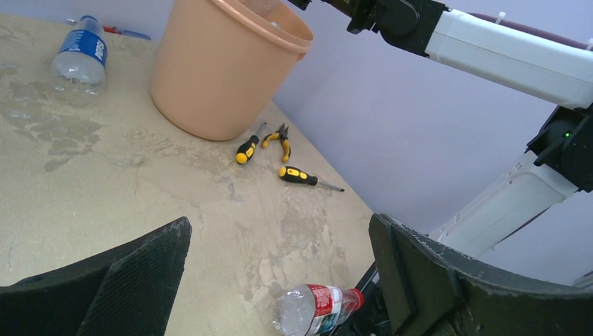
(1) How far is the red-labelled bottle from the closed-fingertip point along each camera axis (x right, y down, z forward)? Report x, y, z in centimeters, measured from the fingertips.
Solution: (2.6, 14.8, 22.4)
